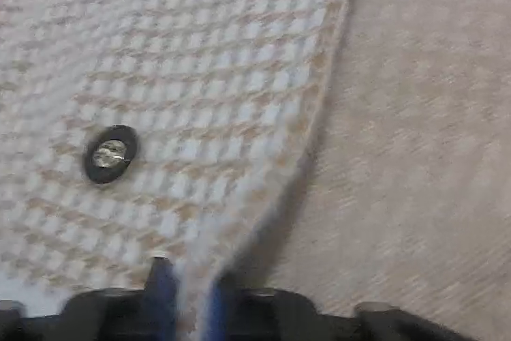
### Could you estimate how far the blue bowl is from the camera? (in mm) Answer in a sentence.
No blue bowl in view, so I can't say.

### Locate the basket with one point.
I can't tell, because I don't see any basket.

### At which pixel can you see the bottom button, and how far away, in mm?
(111, 155), 190 millimeters

